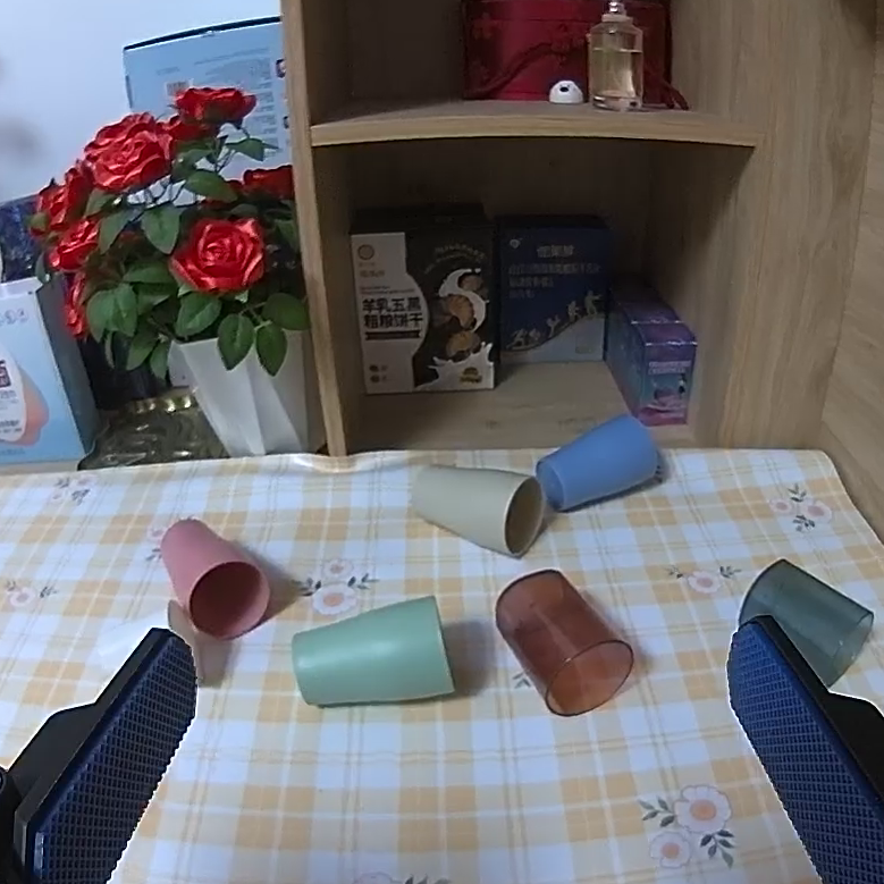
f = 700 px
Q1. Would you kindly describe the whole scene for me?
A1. Several cups in different colours lie scattered on a table covered with a checked, flower-patterned cloth, with two gripper fingers in the foreground. Behind them is a shelf unit holding boxes and a glass bottle, and to its left are red roses in a white pot.

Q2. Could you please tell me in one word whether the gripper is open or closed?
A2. Open

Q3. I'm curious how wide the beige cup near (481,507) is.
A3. 2.6 inches

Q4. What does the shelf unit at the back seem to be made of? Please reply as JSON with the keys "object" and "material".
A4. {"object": "shelf unit", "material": "wood or wood-effect board"}

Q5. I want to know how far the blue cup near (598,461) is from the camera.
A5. 25.8 inches

